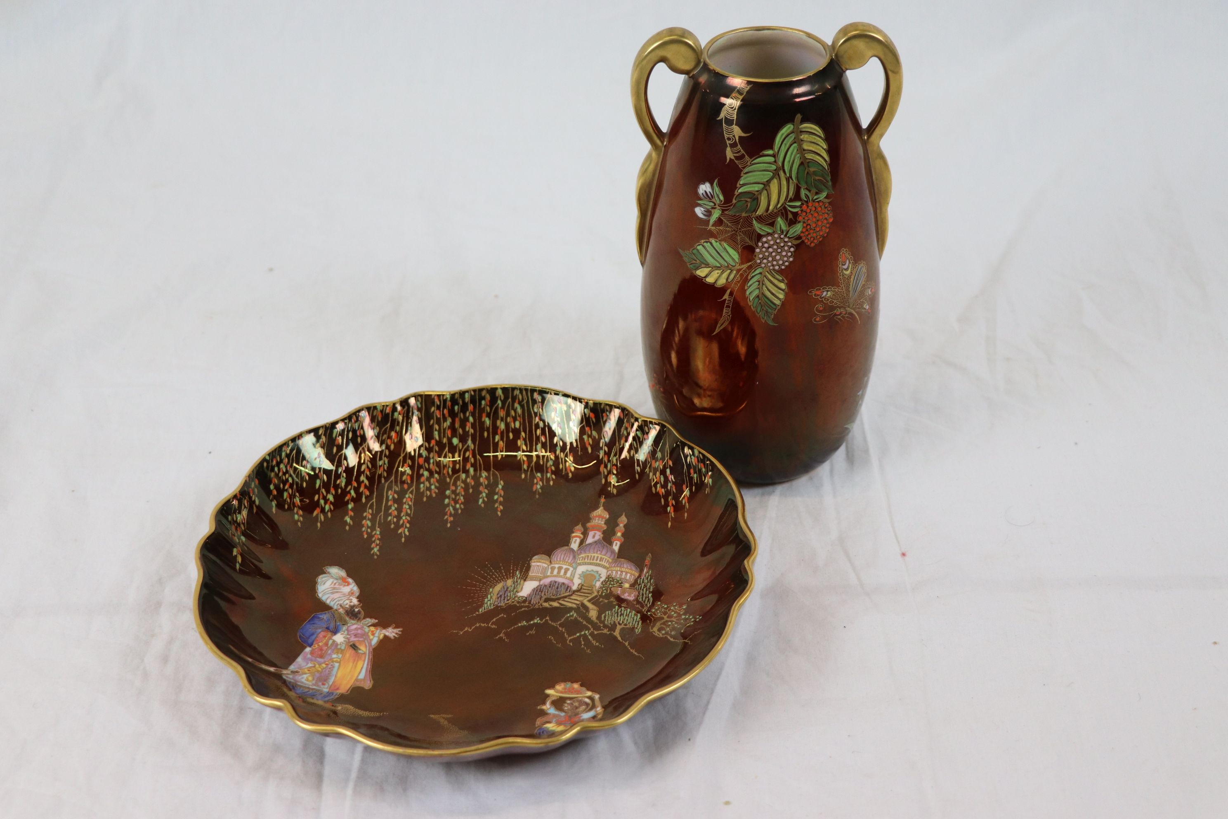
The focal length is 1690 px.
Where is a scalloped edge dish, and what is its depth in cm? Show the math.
Pixel: (486, 743)
Edges: (197, 630), (752, 586)
Apparent size = √((752 - 197)² + (630 - 586)²) = 557 px
True size ≈ 22.3 cm
Depth = focal length · true size / apparent size = 1690 · 22.3 / 557 = 67.7 cm
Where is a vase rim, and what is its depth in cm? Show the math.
Pixel: (770, 34)
Edges: (702, 53), (830, 52)
Apparent size = √((830 - 702)² + (53 - 52)²) = 128 px
True size ≈ 5.9 cm
Depth = focal length · true size / apparent size = 1690 · 5.9 / 128 = 77.9 cm
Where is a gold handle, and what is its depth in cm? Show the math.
Pixel: (646, 60)
Edges: (641, 262), (668, 28)
Apparent size = √((668 - 641)² + (262 - 28)²) = 236 px
True size ≈ 10.6 cm
Depth = focal length · true size / apparent size = 1690 · 10.6 / 236 = 75.9 cm
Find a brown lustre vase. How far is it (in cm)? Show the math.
Pixel: (764, 241)
Edges: (756, 480), (768, 27)
Apparent size = √((768 - 756)² + (480 - 27)²) = 453 px
True size ≈ 20.9 cm
Depth = focal length · true size / apparent size = 1690 · 20.9 / 453 = 78.0 cm
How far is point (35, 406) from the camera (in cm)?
95.1
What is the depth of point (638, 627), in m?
0.77
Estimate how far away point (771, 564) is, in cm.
83.0
